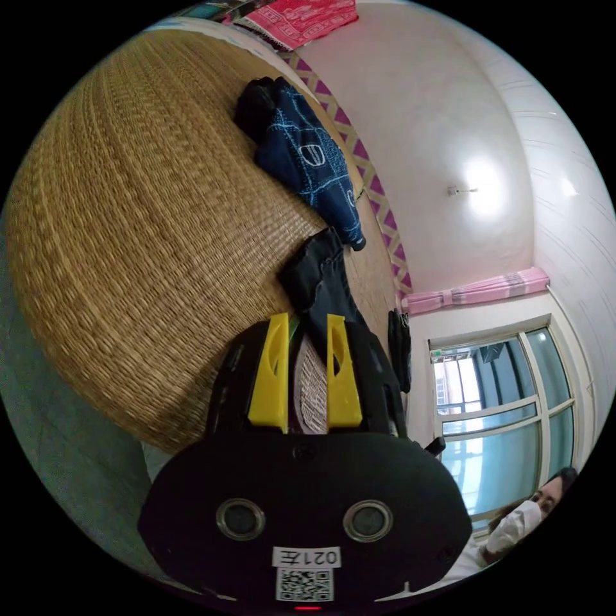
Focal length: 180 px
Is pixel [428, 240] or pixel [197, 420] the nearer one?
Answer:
pixel [197, 420]
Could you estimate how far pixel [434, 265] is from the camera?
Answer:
approximately 7.7 ft
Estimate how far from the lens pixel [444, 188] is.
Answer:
approximately 5.2 ft
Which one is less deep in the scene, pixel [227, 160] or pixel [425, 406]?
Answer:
pixel [227, 160]
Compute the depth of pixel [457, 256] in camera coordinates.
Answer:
approximately 6.8 ft
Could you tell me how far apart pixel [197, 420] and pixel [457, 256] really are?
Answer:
approximately 10.2 ft
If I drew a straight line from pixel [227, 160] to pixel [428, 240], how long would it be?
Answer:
approximately 9.2 ft
